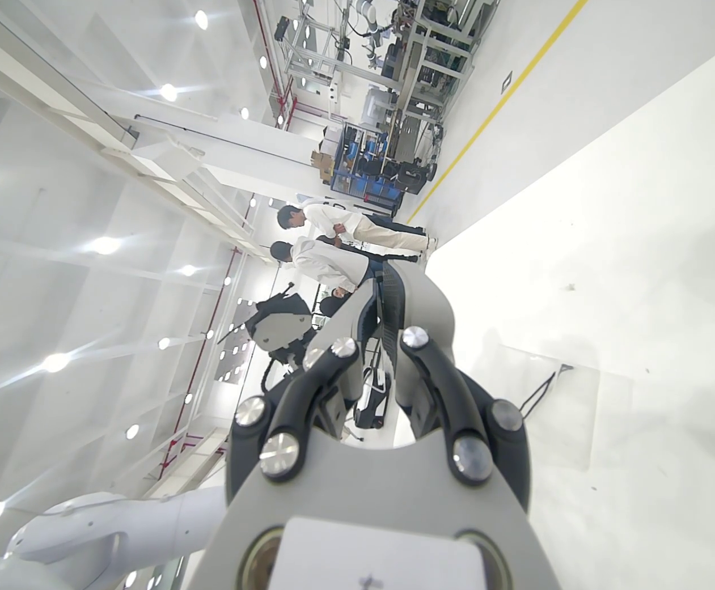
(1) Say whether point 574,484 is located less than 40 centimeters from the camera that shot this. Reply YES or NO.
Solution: YES.
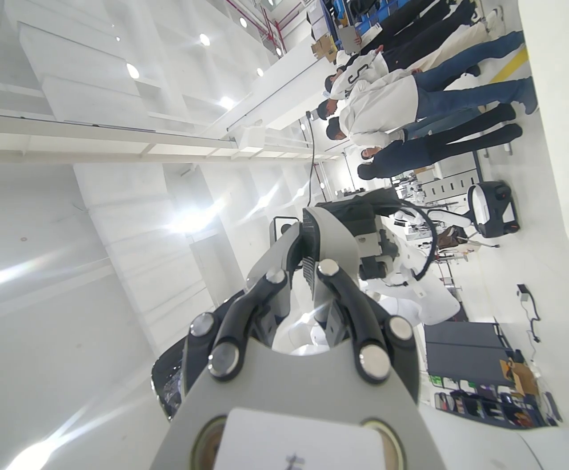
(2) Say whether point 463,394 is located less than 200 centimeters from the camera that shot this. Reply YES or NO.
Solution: NO.
